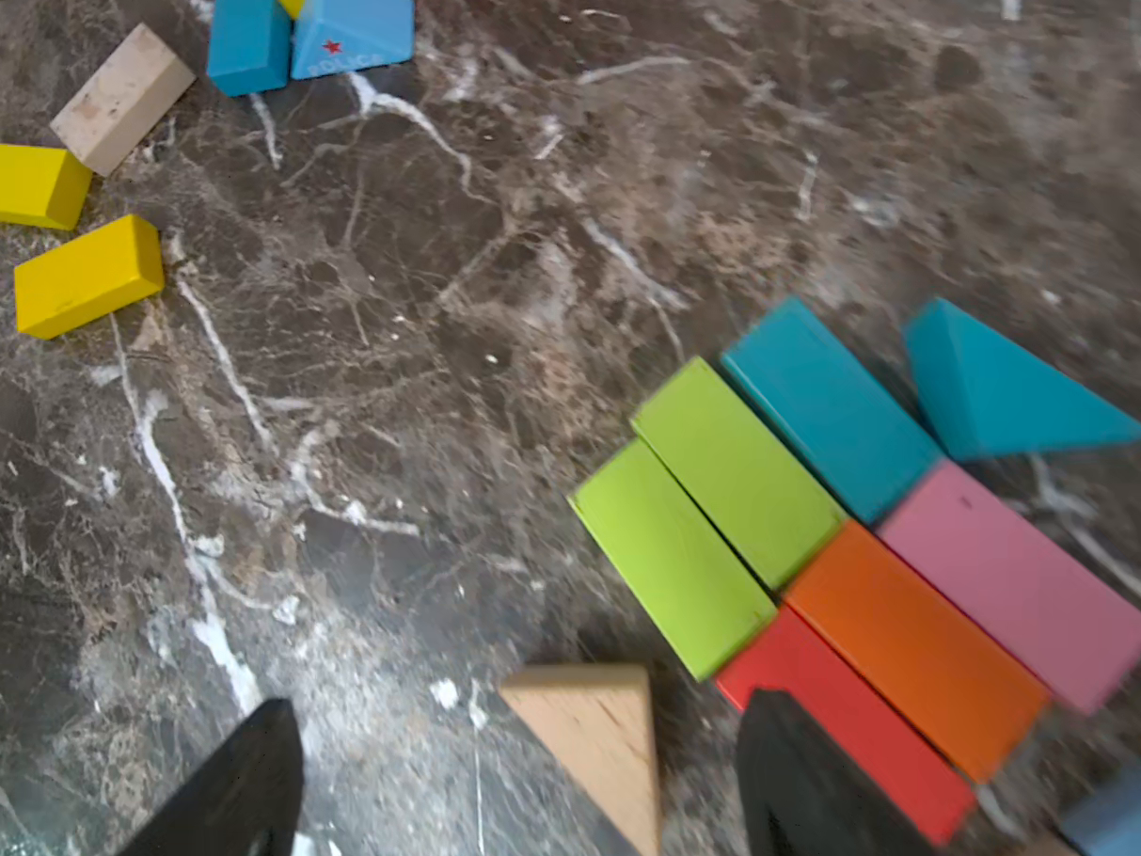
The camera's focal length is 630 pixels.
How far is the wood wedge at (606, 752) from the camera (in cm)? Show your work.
Real size: about 2.7 cm
Endpoints: (574, 781), (653, 712)
Size in pixels = sqrt((653 - 574)^2 + (781 - 712)^2) = 105 px
Distance from the camera = focal length * real size / size in pixels = 630 * 2.7 / 105 = 16.2 cm
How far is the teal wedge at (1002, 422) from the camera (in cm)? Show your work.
Real size: about 2.9 cm
Endpoints: (980, 458), (1042, 361)
Size in pixels = sqrt((1042 - 980)^2 + (458 - 361)^2) = 115 px
Distance from the camera = focal length * real size / size in pixels = 630 * 2.9 / 115 = 15.9 cm
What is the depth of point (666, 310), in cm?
21.9
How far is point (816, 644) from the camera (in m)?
0.174
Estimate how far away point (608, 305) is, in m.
0.223
